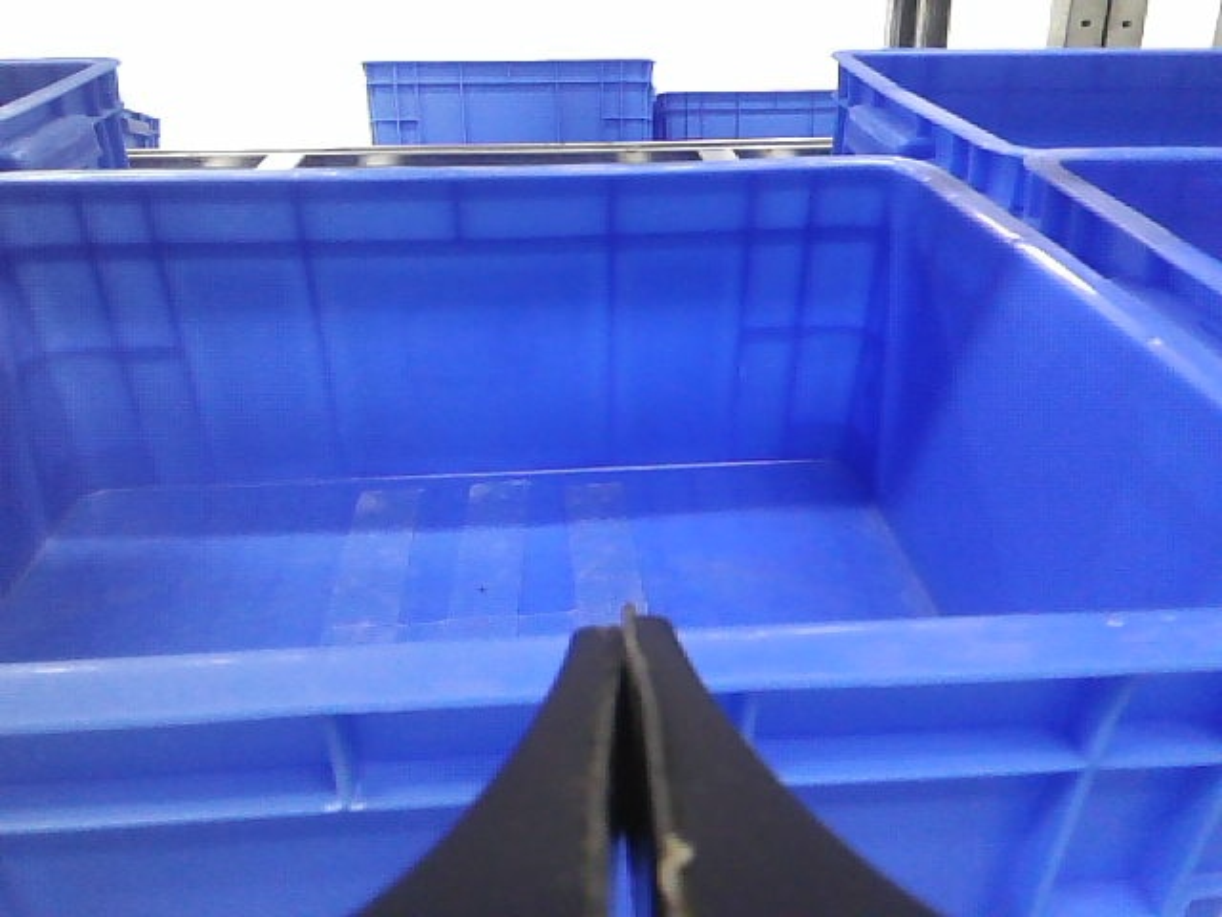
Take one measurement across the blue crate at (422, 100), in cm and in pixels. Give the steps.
Real size ≈ 43.7 cm
Opposite edges: (369, 103), (652, 100)
Apparent size = √((652 - 369)² + (103 - 100)²) = 283 px
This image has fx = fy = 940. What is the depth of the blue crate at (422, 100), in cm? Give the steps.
Distance from the camera = focal length × real size / apparent size = 940 × 43.7 / 283 = 145.2 cm
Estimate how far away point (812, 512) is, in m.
0.472
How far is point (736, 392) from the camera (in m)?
0.483
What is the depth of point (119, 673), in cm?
15.6
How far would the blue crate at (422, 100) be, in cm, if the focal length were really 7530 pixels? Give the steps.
Distance from the camera = focal length × real size / apparent size = 7530 × 43.7 / 283 = 1162.8 cm
